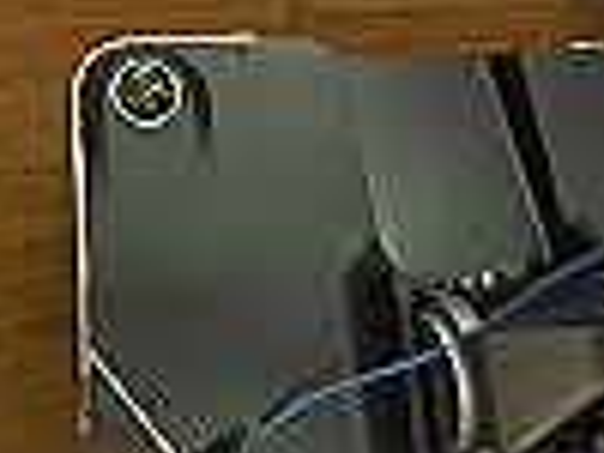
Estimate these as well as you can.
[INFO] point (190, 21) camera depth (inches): 26.4
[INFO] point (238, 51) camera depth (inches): 18.0
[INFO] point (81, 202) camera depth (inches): 16.1
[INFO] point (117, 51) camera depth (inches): 16.9
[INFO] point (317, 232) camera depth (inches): 17.0
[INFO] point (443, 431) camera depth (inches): 14.1
